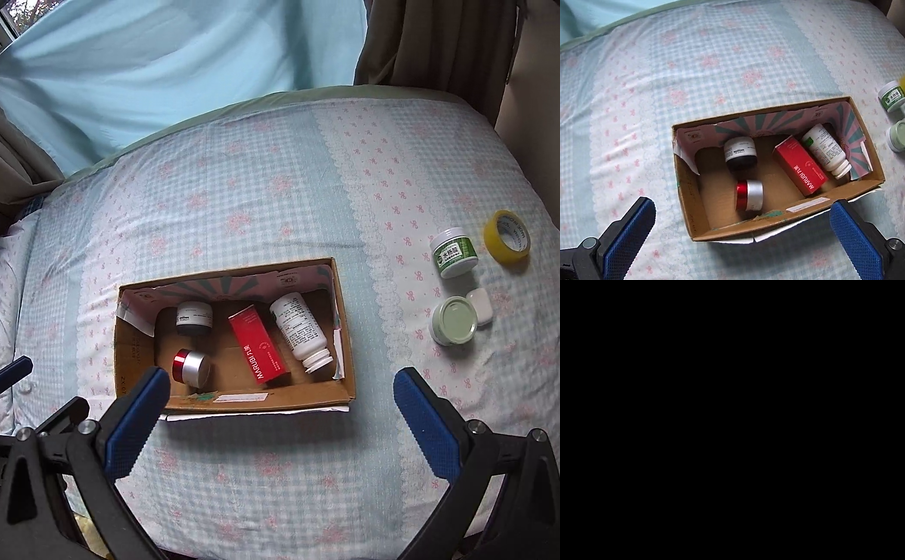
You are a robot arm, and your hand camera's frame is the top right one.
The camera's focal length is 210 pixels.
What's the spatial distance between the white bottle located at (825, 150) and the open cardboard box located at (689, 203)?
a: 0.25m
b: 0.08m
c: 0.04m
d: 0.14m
a
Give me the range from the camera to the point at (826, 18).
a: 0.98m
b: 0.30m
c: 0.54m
c
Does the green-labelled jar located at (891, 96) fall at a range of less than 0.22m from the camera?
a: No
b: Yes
a
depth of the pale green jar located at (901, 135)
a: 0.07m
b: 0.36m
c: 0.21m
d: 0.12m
b
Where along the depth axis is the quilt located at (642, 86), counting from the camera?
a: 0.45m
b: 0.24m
a
